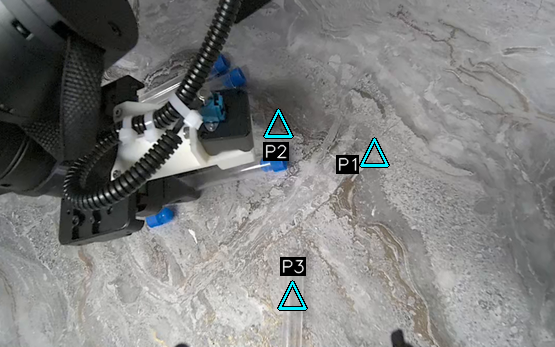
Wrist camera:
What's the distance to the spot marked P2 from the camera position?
32.2cm
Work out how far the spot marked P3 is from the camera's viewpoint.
27.2cm
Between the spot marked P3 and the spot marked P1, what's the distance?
12.4cm
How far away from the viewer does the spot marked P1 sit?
28.3cm
